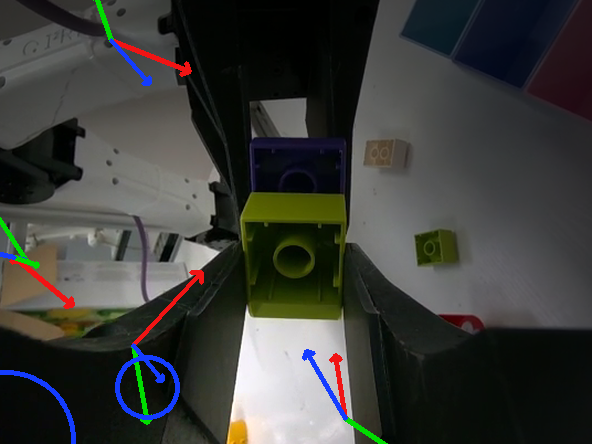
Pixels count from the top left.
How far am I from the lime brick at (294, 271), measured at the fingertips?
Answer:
1.5 centimetres
